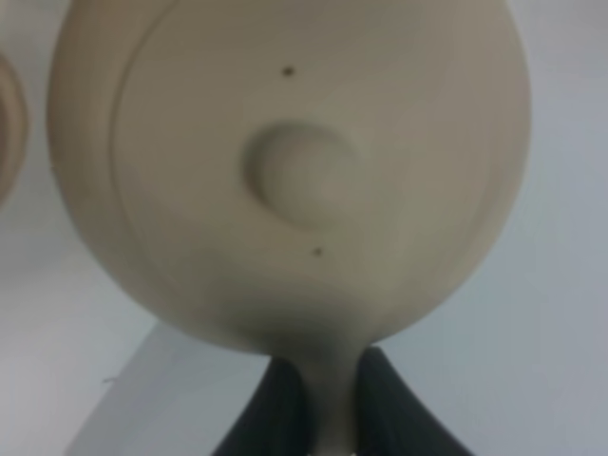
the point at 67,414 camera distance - 27 centimetres
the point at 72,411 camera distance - 27 centimetres
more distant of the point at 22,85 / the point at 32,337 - the point at 32,337
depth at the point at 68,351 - 24 centimetres
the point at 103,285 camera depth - 23 centimetres
